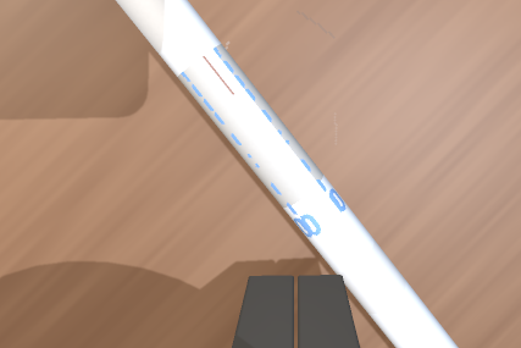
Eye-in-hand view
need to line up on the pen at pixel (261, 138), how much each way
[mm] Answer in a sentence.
Go 6 millimetres to the left and 32 millimetres up.
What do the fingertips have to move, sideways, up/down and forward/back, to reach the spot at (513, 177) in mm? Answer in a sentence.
It's 50 millimetres to the right, 13 millimetres up and 20 millimetres forward.
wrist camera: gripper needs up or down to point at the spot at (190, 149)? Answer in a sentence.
Head up to aim at the spot at (190, 149).
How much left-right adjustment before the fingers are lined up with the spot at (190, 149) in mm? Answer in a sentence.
I'd say 22 millimetres to the left.
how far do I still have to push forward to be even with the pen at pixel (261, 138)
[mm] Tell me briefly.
Around 10 millimetres to go.
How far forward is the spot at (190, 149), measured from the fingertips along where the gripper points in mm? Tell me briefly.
Estimated 16 millimetres.
